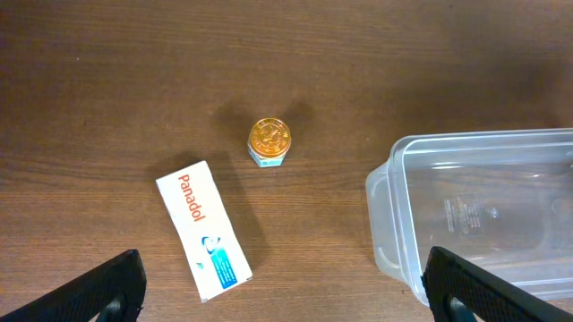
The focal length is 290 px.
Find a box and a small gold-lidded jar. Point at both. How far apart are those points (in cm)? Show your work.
Box: at (188, 189), depth ≈ 27.7 cm
Small gold-lidded jar: at (269, 137), depth ≈ 27.6 cm
Offset in the image plane ≈ 9.2 cm
Depth offset = 27.7 − 27.6 = 0.1 cm
Straight-line distance = √(offset in the image plane² + depth offset²) = √(9.2² + 0.1²) = 9.2 cm
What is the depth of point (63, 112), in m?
0.314
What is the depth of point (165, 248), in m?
0.290
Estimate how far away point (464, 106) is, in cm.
36.6
